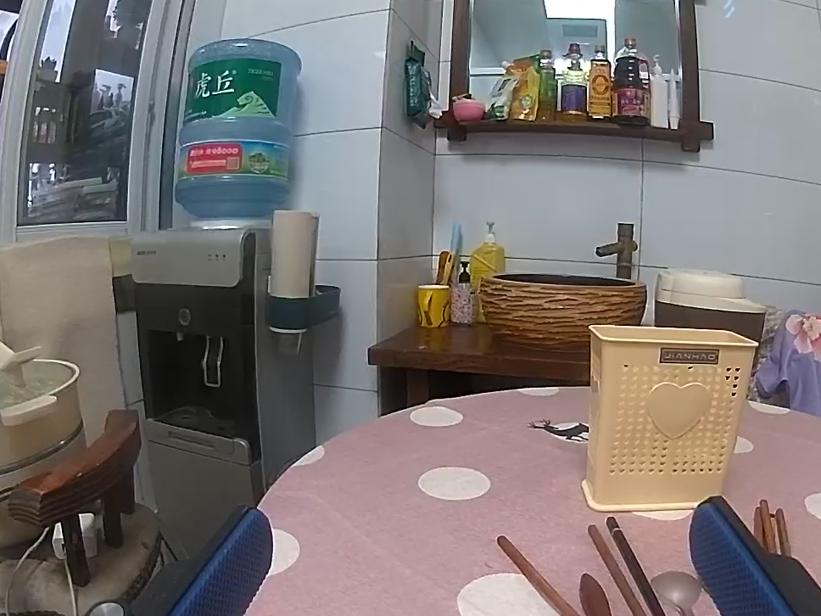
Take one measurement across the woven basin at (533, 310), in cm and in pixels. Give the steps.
Real span ≈ 35.2 cm
Opposite edges: (482, 306), (642, 317)
Span in the image = √((642 - 482)² + (317 - 306)²) = 160 px
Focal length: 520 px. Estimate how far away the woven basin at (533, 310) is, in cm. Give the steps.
Depth = focal length · real span / span in the image = 520 · 35.2 / 160 = 114.4 cm
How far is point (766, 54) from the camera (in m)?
1.177
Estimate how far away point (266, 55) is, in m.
0.873
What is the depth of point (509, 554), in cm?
36.7
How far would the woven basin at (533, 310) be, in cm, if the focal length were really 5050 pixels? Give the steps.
Depth = focal length · real span / span in the image = 5050 · 35.2 / 160 = 1111.0 cm
